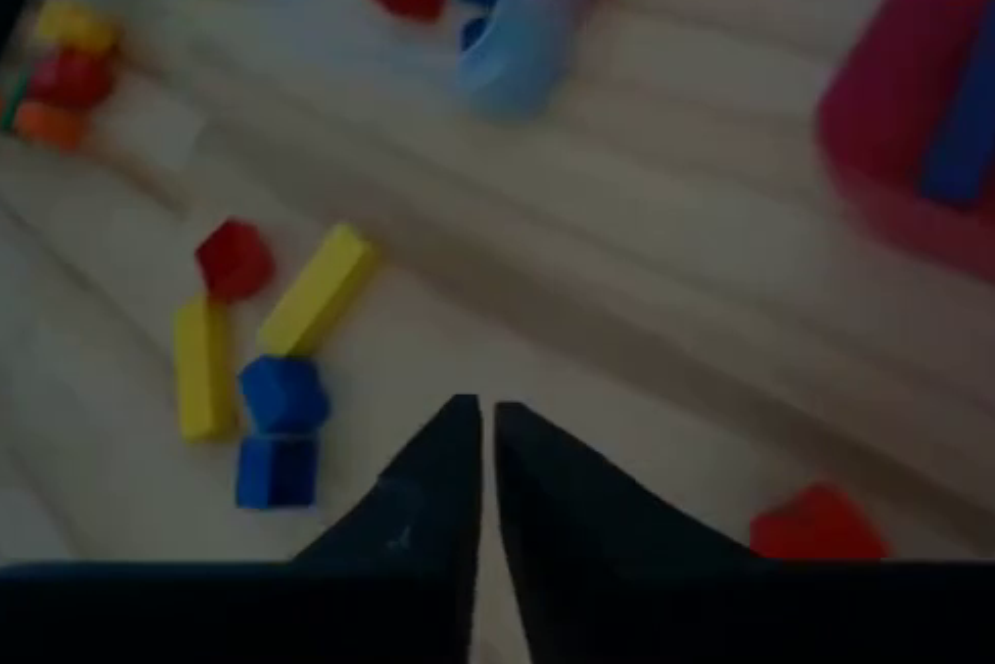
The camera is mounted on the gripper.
[request] The location of the small blue block near (280, 458): how do I move the red block near (233, 256) there, using the camera's left/right, up/down and forward/back? Answer in cm.
[reply] right 3.4; down 9.4; back 4.2
[request] The gripper's maximum opening is 8.4 cm. Is the small blue block near (280, 458) too wide to go between the fingers? (yes/no)
[reply] No
[request] In terms of width, is the red block near (233, 256) smaller than 1.9 cm? (yes/no)
[reply] No
